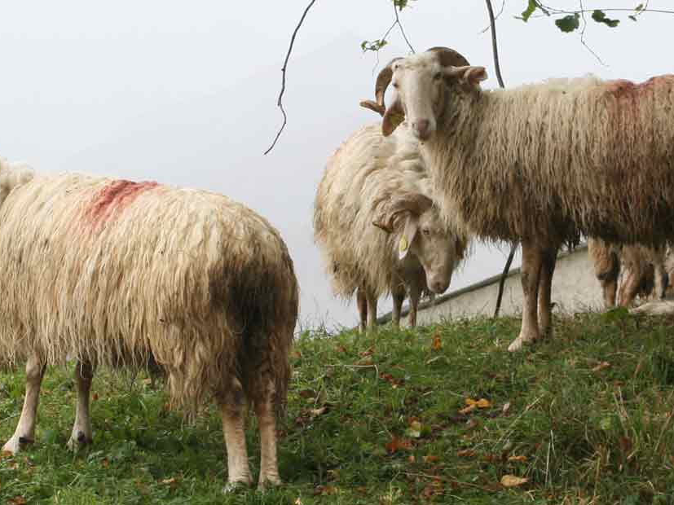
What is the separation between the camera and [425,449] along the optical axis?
578 cm

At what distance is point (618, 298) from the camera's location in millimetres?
9569

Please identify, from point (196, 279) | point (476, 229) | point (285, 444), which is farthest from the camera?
point (476, 229)

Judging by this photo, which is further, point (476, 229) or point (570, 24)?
point (476, 229)

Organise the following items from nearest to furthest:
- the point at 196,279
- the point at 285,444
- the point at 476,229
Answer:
the point at 196,279 < the point at 285,444 < the point at 476,229

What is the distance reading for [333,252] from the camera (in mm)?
9531

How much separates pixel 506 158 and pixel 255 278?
2.09 meters

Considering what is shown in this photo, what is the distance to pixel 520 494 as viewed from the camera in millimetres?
5227

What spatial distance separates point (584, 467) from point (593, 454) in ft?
0.26

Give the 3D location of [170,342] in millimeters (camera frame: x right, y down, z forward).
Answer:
(-609, 331, 5045)

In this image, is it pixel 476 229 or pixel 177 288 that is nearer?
pixel 177 288

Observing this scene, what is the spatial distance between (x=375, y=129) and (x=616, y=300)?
6.84 feet

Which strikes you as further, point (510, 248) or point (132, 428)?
point (510, 248)

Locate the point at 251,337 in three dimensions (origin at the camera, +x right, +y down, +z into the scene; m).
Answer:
(-0.33, 0.33, 5.31)

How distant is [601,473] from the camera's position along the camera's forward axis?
530 cm

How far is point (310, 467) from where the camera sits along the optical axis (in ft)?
18.7

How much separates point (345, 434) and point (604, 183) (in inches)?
68.2

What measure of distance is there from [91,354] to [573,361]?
2.37 m

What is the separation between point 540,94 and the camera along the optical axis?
22.6ft

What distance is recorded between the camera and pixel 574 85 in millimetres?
6812

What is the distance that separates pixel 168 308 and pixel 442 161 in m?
2.48

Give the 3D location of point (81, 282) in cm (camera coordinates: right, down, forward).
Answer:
(-100, 12, 540)

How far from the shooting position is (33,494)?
209 inches
